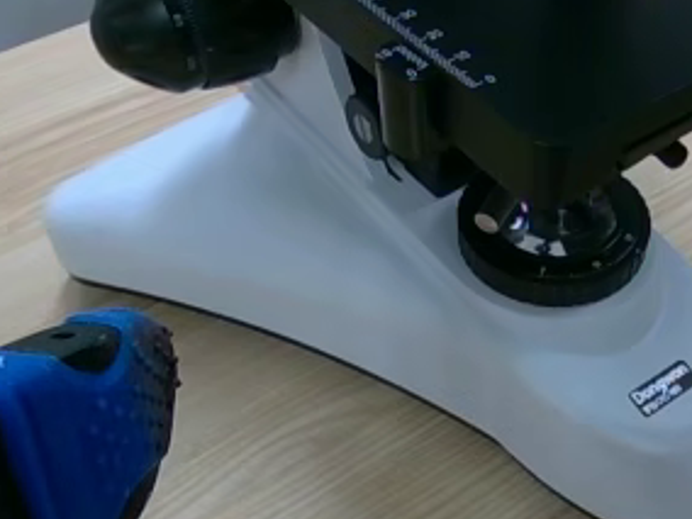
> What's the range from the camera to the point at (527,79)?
~21.1cm.
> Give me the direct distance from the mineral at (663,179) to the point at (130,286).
I'd need a view that shows the mineral, and this one doesn't.
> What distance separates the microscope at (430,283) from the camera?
~32.8cm.
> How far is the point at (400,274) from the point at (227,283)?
~7.3cm.
